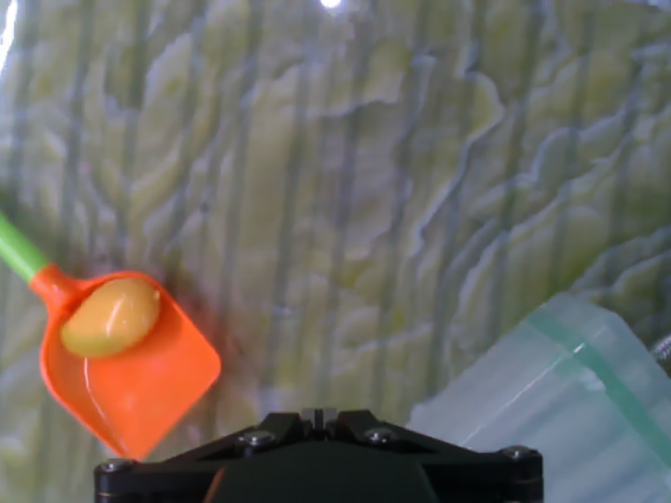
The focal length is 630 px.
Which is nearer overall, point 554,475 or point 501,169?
point 554,475

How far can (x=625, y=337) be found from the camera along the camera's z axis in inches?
14.84

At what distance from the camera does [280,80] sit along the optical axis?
0.46m

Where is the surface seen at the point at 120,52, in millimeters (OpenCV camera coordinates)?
(-155, -144, 456)

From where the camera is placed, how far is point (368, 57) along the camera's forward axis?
0.46 meters

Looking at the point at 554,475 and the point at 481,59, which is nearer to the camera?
the point at 554,475

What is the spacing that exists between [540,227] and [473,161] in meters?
0.07

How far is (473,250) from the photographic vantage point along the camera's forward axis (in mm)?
463

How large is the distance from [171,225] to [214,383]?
0.12 m

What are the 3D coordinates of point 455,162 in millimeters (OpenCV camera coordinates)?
(87, -65, 462)

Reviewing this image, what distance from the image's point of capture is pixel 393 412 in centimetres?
46.6

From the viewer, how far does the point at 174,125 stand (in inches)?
18.04

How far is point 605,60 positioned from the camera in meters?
0.46

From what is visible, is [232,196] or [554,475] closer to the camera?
[554,475]

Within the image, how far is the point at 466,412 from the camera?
0.41 m

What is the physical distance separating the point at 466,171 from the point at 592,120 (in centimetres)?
9.8

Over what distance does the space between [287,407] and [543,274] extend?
0.693 ft

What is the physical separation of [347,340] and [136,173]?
19.6cm

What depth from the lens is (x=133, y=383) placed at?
441 millimetres

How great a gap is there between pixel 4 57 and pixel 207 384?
0.28m

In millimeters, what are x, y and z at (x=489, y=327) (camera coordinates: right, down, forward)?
(113, 56, 465)
